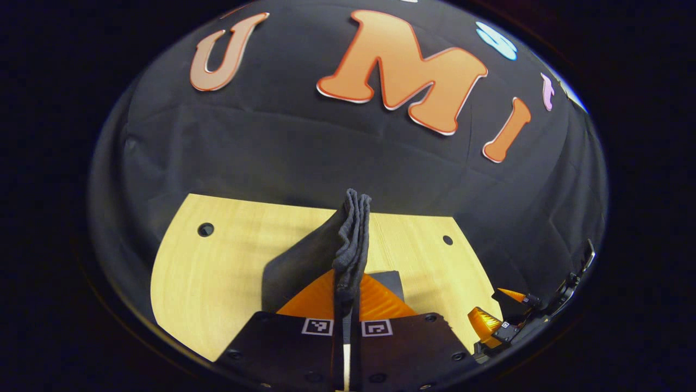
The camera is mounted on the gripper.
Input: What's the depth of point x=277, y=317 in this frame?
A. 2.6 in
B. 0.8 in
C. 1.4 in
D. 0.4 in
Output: A
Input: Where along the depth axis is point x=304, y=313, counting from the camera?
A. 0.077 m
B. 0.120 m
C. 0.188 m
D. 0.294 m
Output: A
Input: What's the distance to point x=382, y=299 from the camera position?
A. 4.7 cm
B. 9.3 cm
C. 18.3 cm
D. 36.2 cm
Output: B
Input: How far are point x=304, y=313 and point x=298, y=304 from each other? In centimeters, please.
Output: 1.2 cm.
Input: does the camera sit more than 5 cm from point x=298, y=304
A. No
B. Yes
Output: B
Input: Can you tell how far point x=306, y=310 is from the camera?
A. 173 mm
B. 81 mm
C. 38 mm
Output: B
